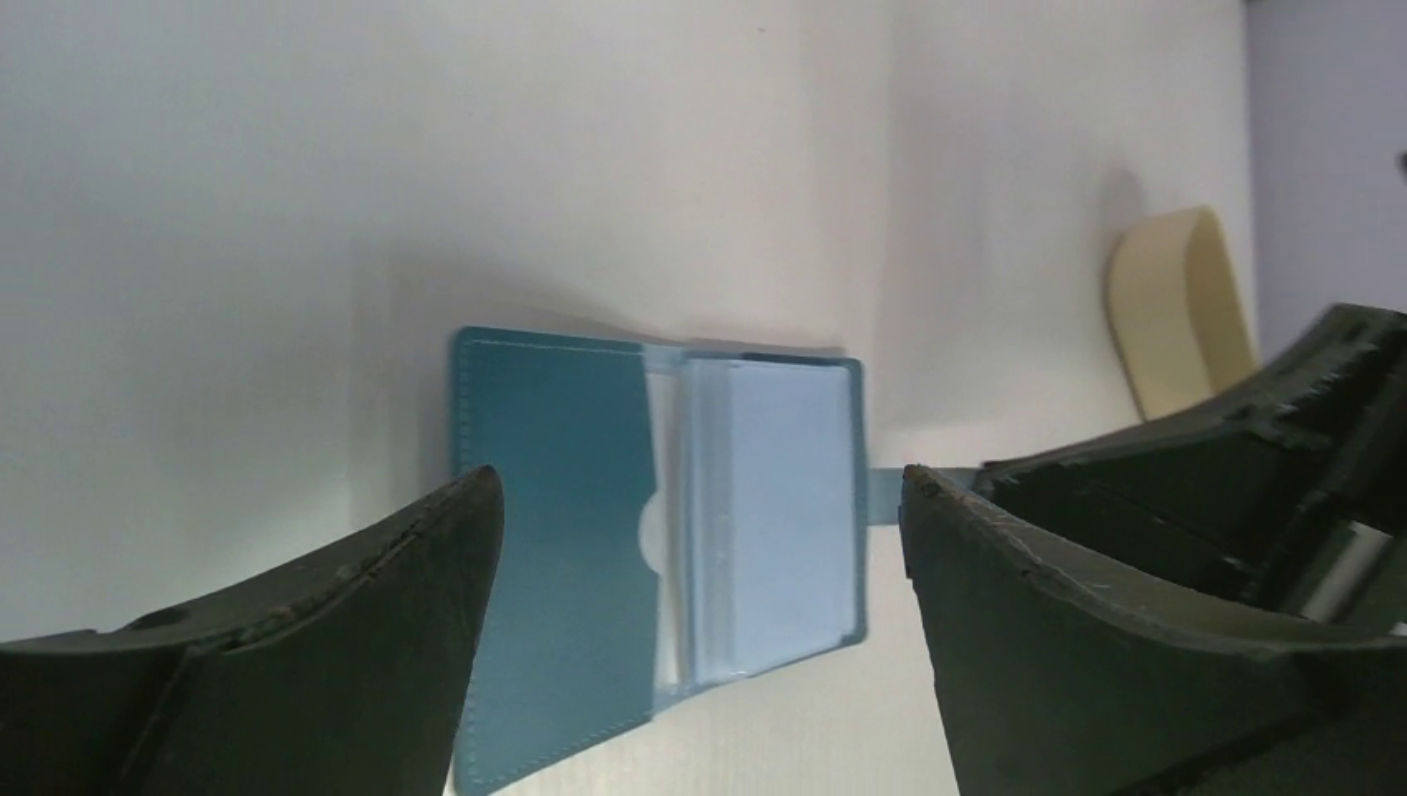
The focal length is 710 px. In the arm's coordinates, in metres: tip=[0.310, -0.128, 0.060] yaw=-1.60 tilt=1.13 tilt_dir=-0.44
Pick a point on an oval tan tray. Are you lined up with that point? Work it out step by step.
Oval tan tray: pixel (1170, 286)
Going straight down, the gripper lands at: (595, 483)
Error right in the image ≈ 0.360 m
Error up in the image ≈ 0.106 m
Image right, in the arm's axes = (cos(yaw), sin(yaw)) = (cos(-1.60), sin(-1.60)) = (-0.029, -1.000)
Image up, in the arm's axes = (-sin(yaw), cos(yaw)) = (1.000, -0.029)
Move = error right * image right + error up * image up = 0.360 * (-0.029, -1.000) + 0.106 * (1.000, -0.029) = (0.096, -0.363) m
Target = tip + move = (0.310, -0.128) + (0.096, -0.363) = (0.406, -0.491) m
Distance to move = sqrt(0.096^2 + (-0.363)^2) = 0.375 m
Lined up (within 0.02 m)? 0.375 >= 0.02, so no
